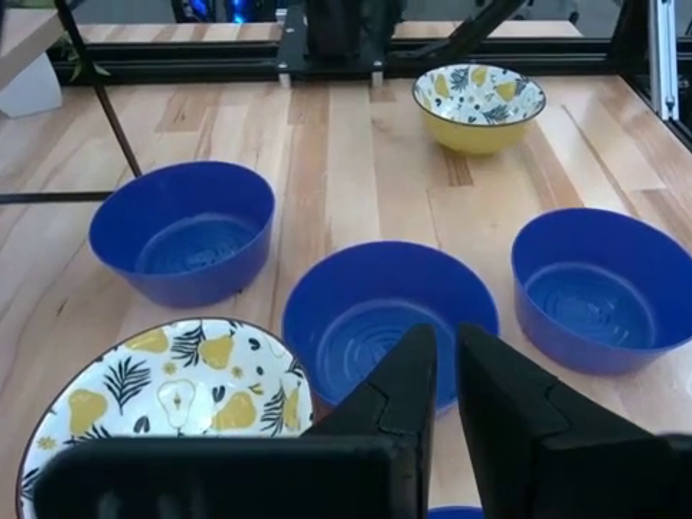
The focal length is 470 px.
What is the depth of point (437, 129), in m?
0.448
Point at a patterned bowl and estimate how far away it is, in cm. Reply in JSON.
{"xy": [202, 376], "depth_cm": 26.2}
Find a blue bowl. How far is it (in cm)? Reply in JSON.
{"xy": [179, 232], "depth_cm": 38.0}
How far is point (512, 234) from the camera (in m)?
0.392
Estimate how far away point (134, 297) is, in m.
0.336
